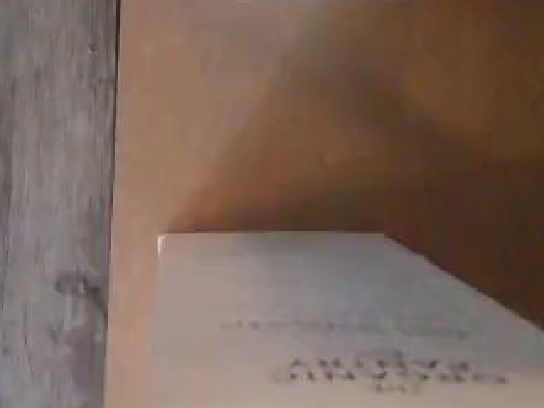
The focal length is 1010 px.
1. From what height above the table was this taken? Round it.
About 30 cm.
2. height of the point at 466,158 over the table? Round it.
About 0 cm.
